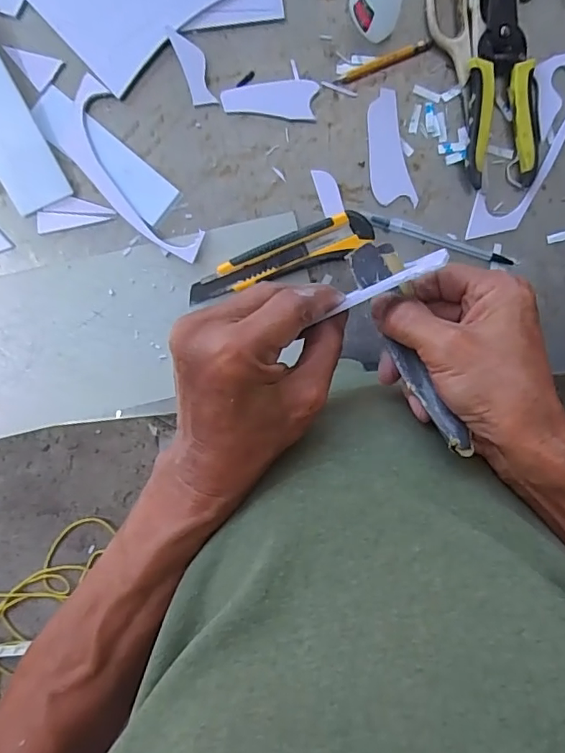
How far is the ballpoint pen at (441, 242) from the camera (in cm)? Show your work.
Edge pixels: (368, 217), (514, 263)
Real size parallel to the image plane ≈ 14.1 cm
Apparent size = sqrt((514 - 368)^2 + (263 - 217)^2) = 153 px
Focal length ≈ 510 px
Distance = focal length * real size / apparent size = 510 * 14.1 / 153 = 47.0 cm
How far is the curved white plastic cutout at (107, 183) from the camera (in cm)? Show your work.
Edge pixels: (76, 91), (193, 263)
Real size parallel to the image plane ≈ 17.9 cm
Apparent size = sqrt((193 - 76)^2 + (263 - 91)^2) = 208 px
Distance = focal length * real size / apparent size = 510 * 17.9 / 208 = 43.9 cm
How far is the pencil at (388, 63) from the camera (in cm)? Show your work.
Edge pixels: (337, 81), (431, 42)
Real size parallel to the image plane ≈ 8.8 cm
Apparent size = sqrt((431 - 337)^2 + (81 - 42)^2) = 102 px
Distance = focal length * real size / apparent size = 510 * 8.8 / 102 = 44.0 cm
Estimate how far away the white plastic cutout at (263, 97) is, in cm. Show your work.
Edge pixels: (219, 97), (315, 96)
Real size parallel to the image plane ≈ 8.3 cm
Apparent size = sqrt((315 - 219)^2 + (97 - 96)^2) = 96 px
Distance = focal length * real size / apparent size = 510 * 8.3 / 96 = 44.1 cm
